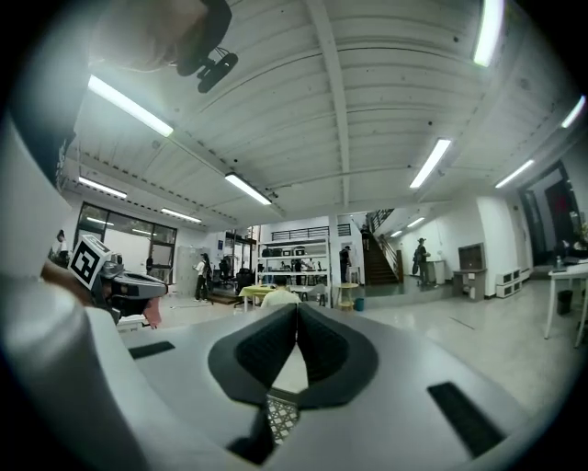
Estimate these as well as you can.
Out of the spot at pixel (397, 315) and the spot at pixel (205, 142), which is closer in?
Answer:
the spot at pixel (205, 142)
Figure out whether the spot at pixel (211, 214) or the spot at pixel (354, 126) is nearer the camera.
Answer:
the spot at pixel (354, 126)
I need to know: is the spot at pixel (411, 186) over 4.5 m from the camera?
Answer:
no
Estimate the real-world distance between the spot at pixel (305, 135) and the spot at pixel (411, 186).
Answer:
2.00 m
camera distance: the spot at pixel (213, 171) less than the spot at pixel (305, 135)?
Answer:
no
